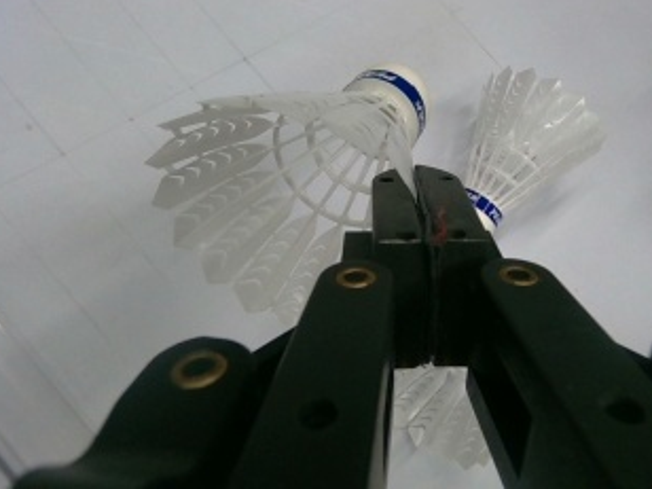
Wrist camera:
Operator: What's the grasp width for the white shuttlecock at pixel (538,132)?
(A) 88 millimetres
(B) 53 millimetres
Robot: (B)
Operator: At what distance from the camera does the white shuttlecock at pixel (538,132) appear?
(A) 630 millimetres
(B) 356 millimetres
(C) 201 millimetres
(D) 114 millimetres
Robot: (C)
